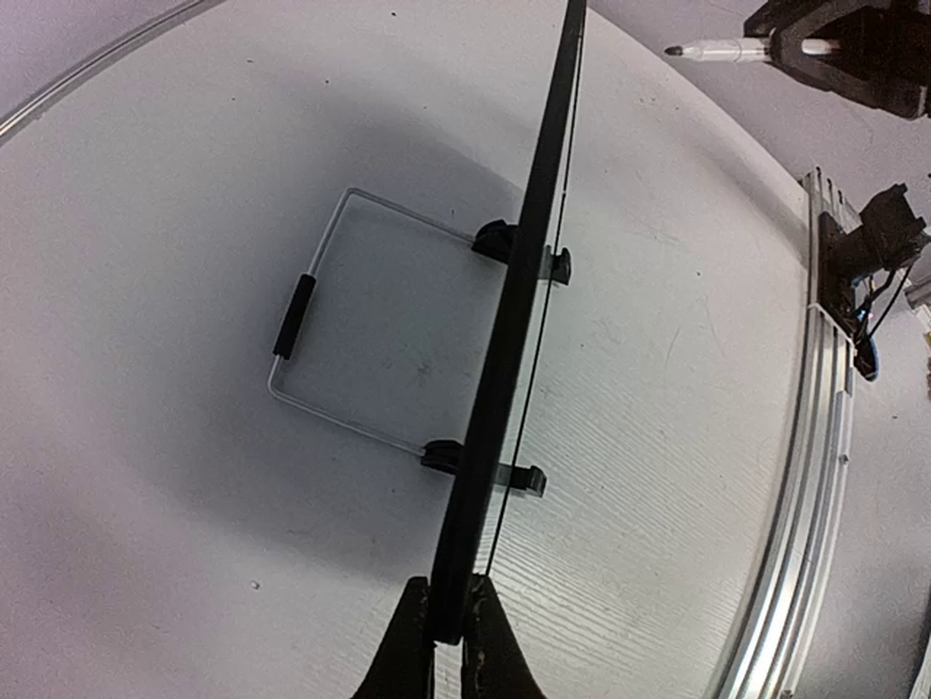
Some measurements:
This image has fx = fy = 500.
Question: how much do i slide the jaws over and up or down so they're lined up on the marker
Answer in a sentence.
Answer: To center the marker on the tool axis, the gripper moves 9.3 cm right and 12.1 cm up.

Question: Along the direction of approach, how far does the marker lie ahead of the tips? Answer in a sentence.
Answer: The approach-axis offset between the TCP and the marker is 11.0 cm.

